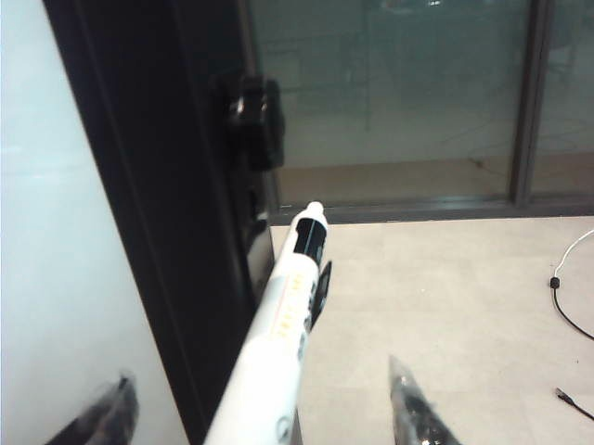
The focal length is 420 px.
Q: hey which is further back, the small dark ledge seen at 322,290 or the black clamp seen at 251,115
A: small dark ledge
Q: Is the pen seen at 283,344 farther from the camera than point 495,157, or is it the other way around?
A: point 495,157
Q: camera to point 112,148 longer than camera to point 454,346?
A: no
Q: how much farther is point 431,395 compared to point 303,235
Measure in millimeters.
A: 906
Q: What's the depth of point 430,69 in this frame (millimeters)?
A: 1555
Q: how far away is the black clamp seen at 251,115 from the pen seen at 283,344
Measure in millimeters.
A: 52
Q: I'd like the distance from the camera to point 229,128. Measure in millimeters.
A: 92
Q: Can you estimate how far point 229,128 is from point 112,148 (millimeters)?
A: 27
